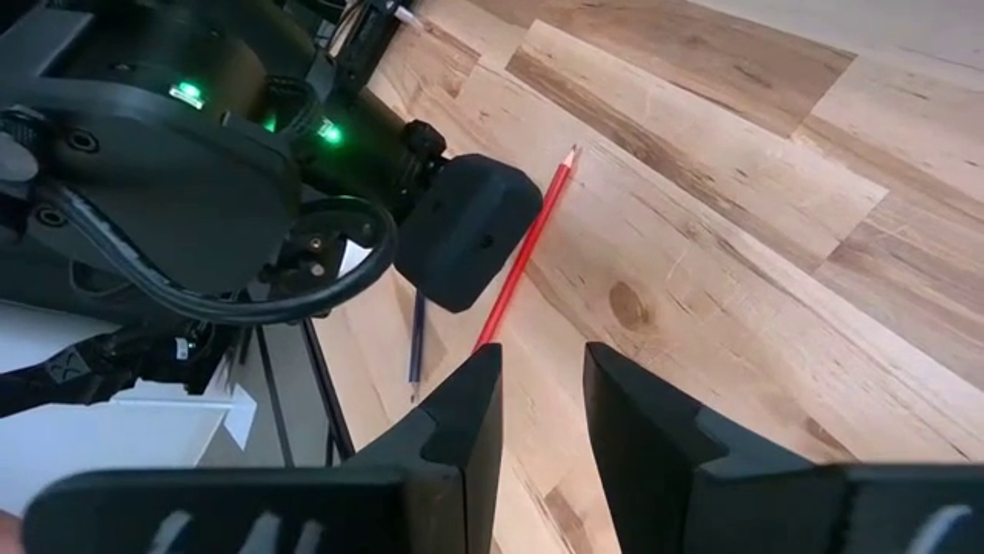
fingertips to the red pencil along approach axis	23.0 cm.
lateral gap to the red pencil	Right 2.6 cm.
